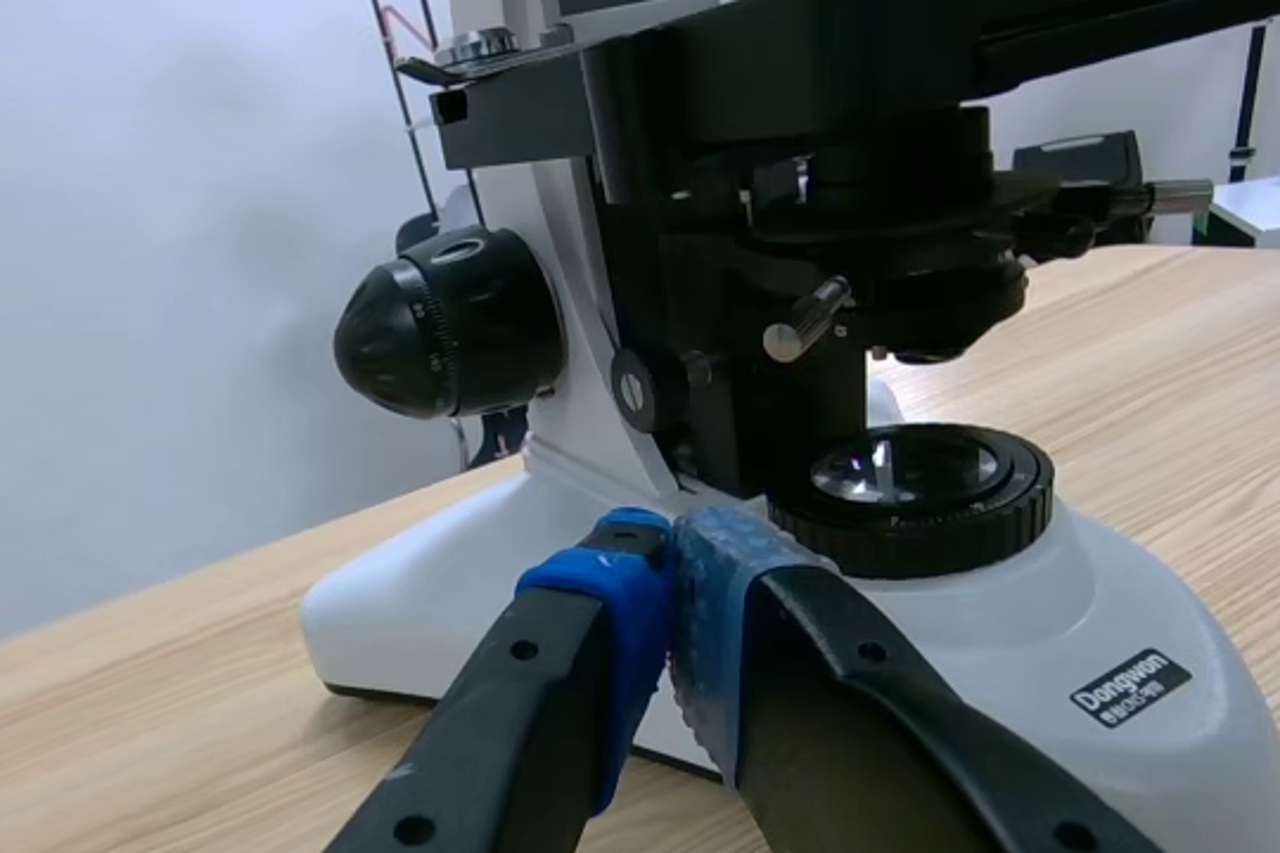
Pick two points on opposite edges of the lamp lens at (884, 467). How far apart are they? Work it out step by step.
True span ≈ 4.1 cm
Endpoints: (814, 467), (999, 467)
Span in pixels = 999 - 814 = 185 px
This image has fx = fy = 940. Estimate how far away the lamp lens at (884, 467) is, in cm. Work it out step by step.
Depth = focal length · true span / span in pixels = 940 · 4.1 / 185 = 20.8 cm
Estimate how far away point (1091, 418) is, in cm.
43.6
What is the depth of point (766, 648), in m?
0.106
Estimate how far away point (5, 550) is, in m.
1.237
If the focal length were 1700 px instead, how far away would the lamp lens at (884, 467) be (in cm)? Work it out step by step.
Depth = focal length · true span / span in pixels = 1700 · 4.1 / 185 = 37.7 cm
